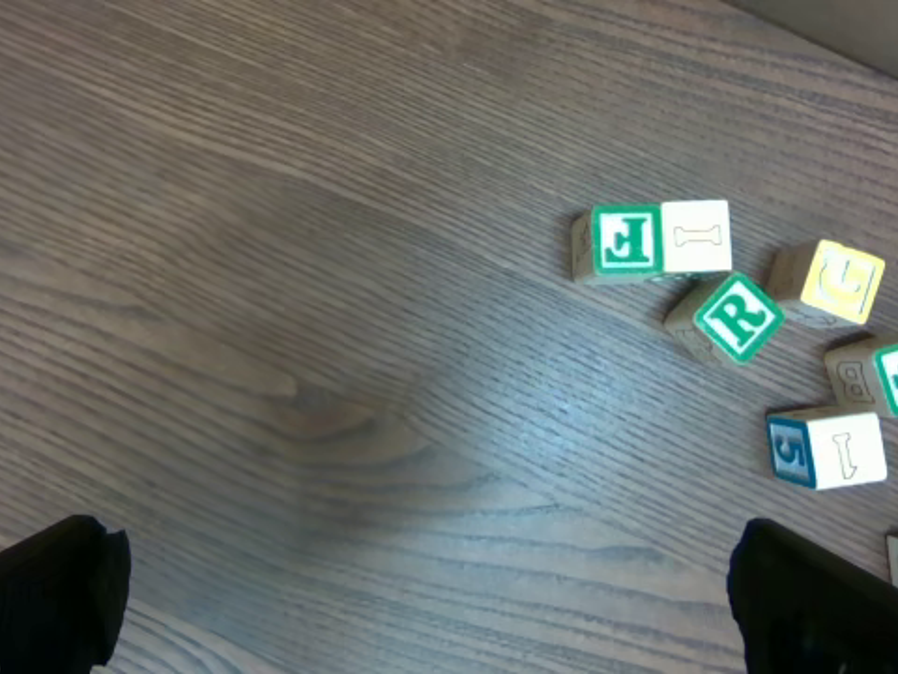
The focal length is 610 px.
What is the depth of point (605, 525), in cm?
28.2
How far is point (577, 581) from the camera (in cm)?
28.0
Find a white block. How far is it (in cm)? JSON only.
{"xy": [825, 439], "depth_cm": 25.4}
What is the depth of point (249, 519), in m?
0.280
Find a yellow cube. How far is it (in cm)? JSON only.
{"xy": [825, 278], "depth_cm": 25.8}
